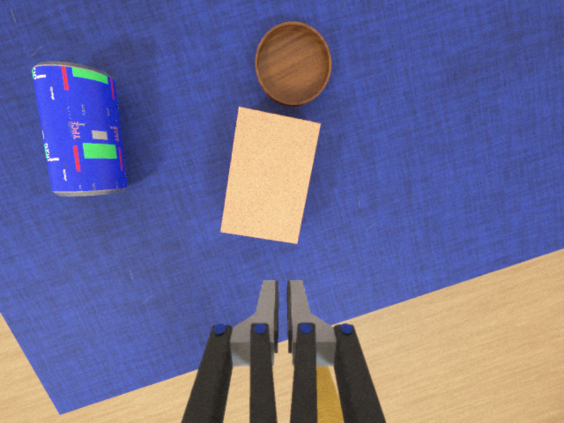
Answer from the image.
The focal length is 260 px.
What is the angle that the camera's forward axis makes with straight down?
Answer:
11 degrees
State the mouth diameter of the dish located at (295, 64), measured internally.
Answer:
8.1 centimeters
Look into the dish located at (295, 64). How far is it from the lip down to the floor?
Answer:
1.3 centimeters
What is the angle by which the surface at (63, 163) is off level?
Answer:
4 degrees
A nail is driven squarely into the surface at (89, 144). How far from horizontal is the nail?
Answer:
54 degrees
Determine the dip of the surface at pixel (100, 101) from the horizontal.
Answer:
61 degrees
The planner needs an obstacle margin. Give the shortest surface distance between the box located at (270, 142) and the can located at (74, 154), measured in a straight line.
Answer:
11.2 centimeters
